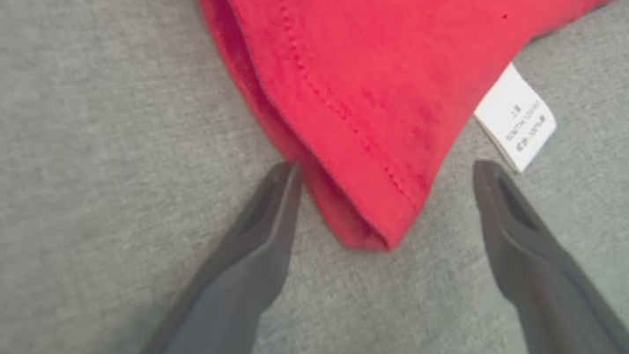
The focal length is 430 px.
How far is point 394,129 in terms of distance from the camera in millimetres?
103

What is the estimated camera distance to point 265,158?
3.99 inches

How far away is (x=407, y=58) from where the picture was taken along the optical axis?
10.7cm

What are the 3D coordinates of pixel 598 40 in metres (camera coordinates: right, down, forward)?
(0.110, -0.052, 0.149)

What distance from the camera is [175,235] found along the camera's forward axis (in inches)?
3.67

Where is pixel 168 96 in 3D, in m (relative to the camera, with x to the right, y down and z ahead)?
(-0.030, -0.017, 0.098)

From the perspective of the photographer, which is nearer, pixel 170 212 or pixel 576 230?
pixel 170 212

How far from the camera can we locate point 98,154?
9.2 cm

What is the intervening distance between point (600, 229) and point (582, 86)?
50 millimetres

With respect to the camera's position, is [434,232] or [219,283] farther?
[434,232]

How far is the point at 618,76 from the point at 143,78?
0.535 ft

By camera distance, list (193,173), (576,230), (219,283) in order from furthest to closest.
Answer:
(576,230), (193,173), (219,283)

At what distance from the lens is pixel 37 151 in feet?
0.292

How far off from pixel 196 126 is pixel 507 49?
8.6 centimetres

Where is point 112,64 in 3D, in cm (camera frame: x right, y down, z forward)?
(-4.1, -2.3, 9.6)

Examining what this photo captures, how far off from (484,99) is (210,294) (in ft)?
0.297

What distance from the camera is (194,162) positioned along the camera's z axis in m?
0.097

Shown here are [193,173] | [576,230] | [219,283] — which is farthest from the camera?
[576,230]

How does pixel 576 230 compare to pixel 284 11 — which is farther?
pixel 576 230

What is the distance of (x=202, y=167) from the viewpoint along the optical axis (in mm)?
97

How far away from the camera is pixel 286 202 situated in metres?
0.091

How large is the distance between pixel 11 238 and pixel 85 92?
1.13 inches
